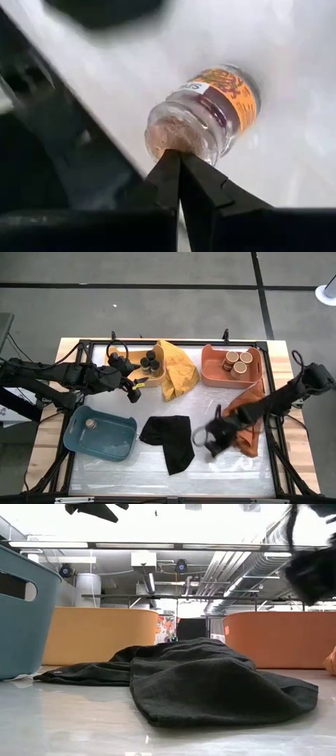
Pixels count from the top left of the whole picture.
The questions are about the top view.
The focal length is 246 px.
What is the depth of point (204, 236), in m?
0.07
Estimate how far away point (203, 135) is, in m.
0.11
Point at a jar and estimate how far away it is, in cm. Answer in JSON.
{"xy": [205, 115], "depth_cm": 11.8}
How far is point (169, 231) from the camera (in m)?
0.04
